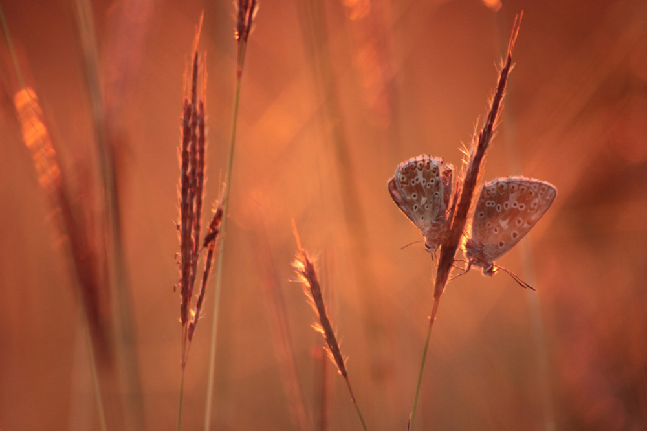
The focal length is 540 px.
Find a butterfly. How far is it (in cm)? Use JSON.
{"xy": [505, 219], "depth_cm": 9.7}
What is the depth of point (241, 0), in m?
0.08
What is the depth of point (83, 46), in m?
0.08
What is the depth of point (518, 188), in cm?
9.5
